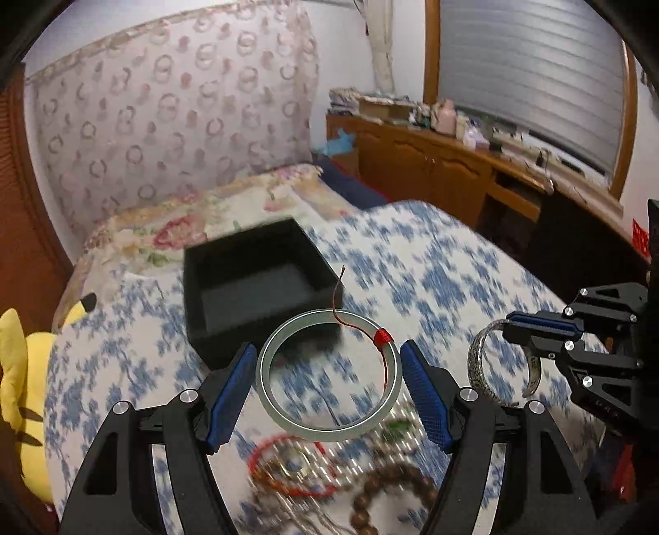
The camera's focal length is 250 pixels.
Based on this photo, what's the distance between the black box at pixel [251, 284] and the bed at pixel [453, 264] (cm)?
That's roughly 25.8 cm.
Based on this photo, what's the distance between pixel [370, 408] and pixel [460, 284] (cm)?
That's roughly 19.0 cm.
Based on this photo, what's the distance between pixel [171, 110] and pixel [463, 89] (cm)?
That's roughly 206.0 cm.
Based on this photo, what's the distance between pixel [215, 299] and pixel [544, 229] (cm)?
That's roughly 84.4 cm.
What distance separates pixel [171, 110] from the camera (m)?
That's 1.226 m.
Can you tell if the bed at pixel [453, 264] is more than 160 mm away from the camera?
Yep
